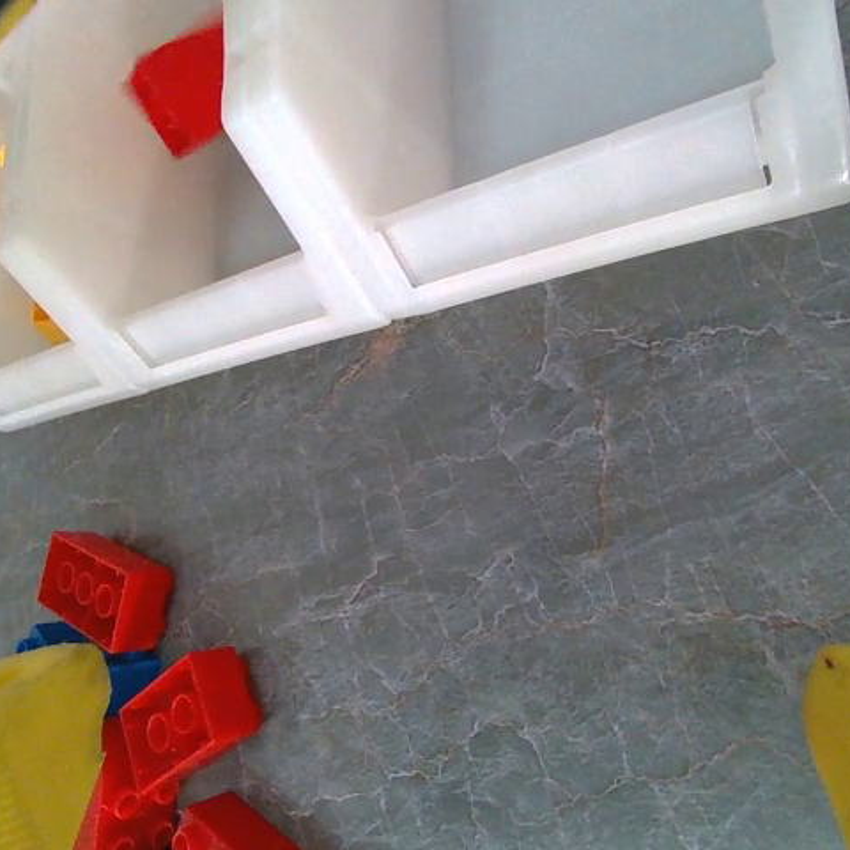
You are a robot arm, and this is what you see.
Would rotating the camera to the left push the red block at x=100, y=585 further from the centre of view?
no
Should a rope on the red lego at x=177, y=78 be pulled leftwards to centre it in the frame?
no
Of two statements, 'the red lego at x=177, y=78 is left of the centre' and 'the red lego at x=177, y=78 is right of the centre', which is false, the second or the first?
the second
